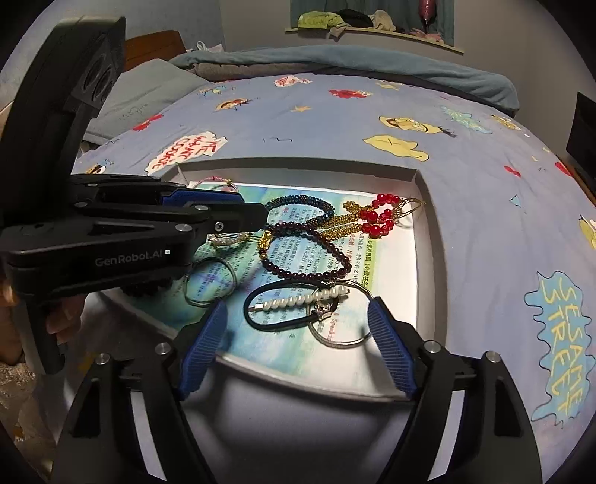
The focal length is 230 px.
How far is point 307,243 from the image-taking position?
7.27 inches

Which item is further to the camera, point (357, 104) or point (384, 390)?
point (357, 104)

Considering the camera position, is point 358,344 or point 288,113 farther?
point 288,113

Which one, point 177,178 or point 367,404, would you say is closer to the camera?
point 367,404

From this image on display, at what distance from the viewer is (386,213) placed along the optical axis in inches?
7.53

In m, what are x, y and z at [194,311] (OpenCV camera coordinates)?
(-0.074, 0.049, 0.152)

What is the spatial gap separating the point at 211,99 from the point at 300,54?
501 mm

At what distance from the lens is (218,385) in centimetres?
11.3

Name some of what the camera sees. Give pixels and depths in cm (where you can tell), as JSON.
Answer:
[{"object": "tray", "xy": [428, 238], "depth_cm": 14.6}, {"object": "silver ring", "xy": [342, 327]}, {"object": "purple bracelet", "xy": [309, 246]}, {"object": "pearl hair clip", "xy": [301, 298], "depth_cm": 15.0}]

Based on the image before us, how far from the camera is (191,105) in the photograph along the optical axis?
62.1 cm

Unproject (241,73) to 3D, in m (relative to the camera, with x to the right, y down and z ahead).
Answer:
(-0.262, -0.827, 0.860)

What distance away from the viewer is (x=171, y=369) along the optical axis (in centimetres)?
6.2

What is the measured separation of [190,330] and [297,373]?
6.7 cm

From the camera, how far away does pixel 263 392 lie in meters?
0.108

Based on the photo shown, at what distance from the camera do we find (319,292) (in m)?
0.151

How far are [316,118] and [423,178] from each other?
30.3cm

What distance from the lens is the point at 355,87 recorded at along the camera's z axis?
60.7 cm

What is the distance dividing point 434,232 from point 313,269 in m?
0.092
